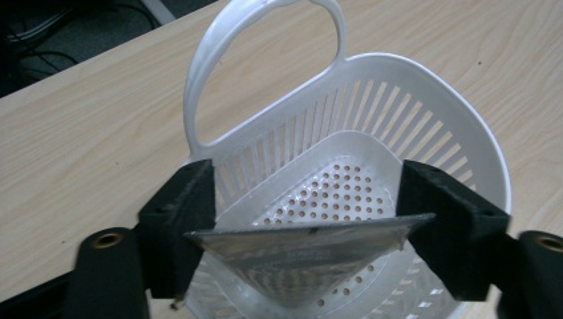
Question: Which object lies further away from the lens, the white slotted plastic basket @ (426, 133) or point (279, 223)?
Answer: Point (279, 223).

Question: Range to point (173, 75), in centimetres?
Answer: Approximately 28.5 centimetres.

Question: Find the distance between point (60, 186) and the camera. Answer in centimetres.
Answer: Approximately 22.9 centimetres.

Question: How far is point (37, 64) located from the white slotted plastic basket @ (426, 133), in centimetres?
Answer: Approximately 153.3 centimetres.

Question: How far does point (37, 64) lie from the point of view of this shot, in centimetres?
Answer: Approximately 118.0 centimetres.

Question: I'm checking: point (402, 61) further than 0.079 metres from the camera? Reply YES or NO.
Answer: YES.

